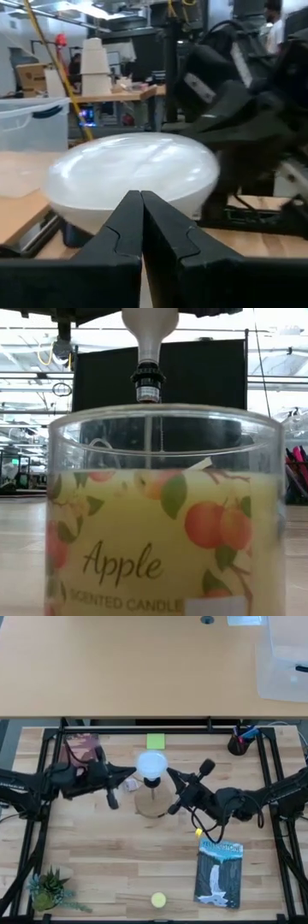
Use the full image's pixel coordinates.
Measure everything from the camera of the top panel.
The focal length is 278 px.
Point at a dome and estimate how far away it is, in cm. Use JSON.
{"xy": [133, 175], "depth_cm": 14.1}
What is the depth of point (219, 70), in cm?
25.8
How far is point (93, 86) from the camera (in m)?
2.305
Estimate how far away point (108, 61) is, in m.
2.376
